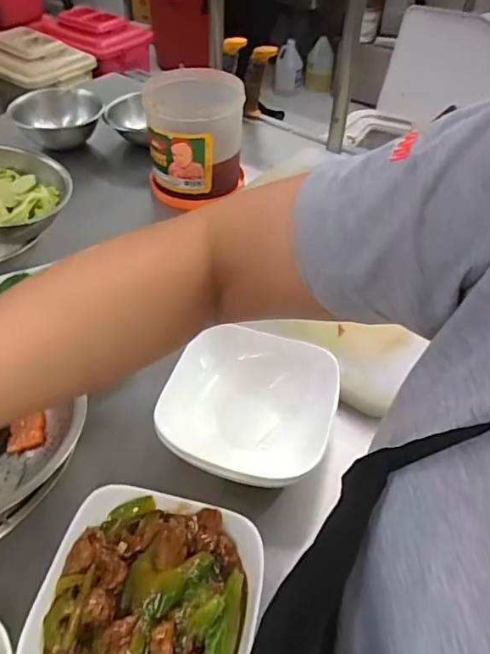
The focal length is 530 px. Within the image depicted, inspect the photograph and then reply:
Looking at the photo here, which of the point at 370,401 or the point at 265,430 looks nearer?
the point at 265,430

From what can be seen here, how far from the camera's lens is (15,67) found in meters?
1.759

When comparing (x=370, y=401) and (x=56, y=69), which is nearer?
(x=370, y=401)

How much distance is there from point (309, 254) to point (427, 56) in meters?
1.046

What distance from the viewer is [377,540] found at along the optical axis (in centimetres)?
22.9

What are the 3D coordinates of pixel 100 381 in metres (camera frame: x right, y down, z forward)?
(-0.076, 0.028, 0.275)

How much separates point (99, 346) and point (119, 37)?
2.088 metres

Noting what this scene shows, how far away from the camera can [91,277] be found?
25.6 cm

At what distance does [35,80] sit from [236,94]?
1.365 m

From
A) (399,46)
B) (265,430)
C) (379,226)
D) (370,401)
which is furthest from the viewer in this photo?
(399,46)

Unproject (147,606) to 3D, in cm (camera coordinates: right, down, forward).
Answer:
(-6.6, 18.7, 36.2)

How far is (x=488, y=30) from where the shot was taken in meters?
1.046

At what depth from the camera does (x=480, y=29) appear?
3.465 ft

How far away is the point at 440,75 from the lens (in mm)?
1124

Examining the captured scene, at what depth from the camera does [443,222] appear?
0.710ft

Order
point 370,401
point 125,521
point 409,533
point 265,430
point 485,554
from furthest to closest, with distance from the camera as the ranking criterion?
point 370,401 → point 265,430 → point 125,521 → point 409,533 → point 485,554

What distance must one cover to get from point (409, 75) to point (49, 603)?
1.152 m

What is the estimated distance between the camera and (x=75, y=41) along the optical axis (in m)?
1.871

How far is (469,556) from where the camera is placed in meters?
0.190

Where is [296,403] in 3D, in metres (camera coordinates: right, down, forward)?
(0.046, 0.068, 0.479)

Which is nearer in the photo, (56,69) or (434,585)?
(434,585)

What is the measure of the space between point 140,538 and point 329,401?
19.3 centimetres

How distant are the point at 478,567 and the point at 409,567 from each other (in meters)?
0.030
